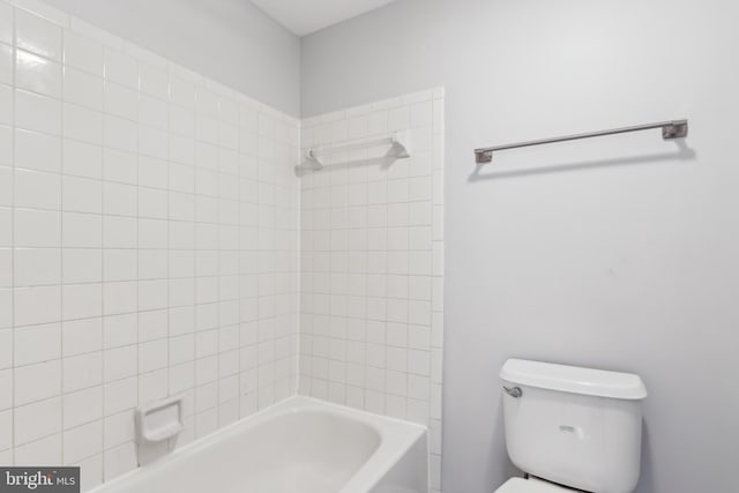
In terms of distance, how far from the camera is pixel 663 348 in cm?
127

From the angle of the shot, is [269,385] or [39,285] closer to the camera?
[39,285]

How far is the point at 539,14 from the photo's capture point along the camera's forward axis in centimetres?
147

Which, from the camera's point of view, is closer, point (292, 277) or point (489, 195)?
point (489, 195)

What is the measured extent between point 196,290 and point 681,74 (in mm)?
1897

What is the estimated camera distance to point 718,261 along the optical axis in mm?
1200

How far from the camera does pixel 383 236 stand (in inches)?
70.8

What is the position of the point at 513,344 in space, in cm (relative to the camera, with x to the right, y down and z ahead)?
(57, 39, 150)

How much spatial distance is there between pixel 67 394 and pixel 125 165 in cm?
74

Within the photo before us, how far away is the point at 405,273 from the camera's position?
1.74m

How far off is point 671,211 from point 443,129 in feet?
2.90

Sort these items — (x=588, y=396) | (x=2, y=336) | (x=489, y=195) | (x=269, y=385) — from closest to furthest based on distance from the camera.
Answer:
(x=2, y=336) → (x=588, y=396) → (x=489, y=195) → (x=269, y=385)

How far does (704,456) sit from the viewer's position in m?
1.21

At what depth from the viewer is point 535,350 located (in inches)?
57.4

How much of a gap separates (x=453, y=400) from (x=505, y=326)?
0.40 meters

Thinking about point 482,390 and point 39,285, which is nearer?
point 39,285

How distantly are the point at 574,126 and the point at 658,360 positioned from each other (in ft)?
2.85

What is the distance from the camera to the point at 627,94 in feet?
4.33

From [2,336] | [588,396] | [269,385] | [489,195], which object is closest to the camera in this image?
[2,336]

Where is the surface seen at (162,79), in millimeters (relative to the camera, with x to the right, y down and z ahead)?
(-768, -621, 1402)

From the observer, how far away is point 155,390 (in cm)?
138

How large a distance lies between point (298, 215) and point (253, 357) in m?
0.76

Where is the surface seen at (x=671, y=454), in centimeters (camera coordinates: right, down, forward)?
(100, 69, 125)
